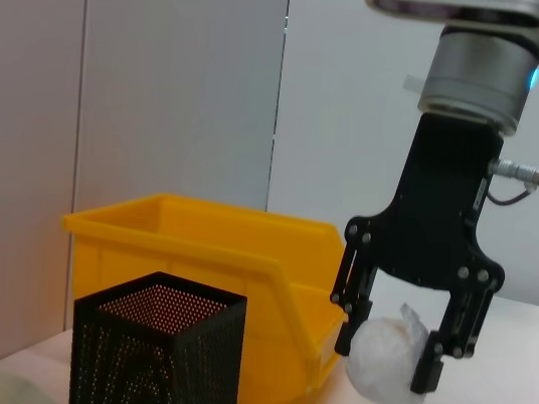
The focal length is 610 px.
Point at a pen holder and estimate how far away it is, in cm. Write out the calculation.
Position in the image: (156, 343)
Edge pixels: (72, 338), (243, 338)
Size in pixels = 243 - 72 = 171 px
Physical size ≈ 9.8 cm
Depth = focal length * physical size / size in pixels = 610 * 9.8 / 171 = 35.0 cm
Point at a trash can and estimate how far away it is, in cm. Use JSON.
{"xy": [201, 244], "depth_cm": 44.7}
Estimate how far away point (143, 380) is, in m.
0.330
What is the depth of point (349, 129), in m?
0.879
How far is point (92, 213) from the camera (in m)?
0.503
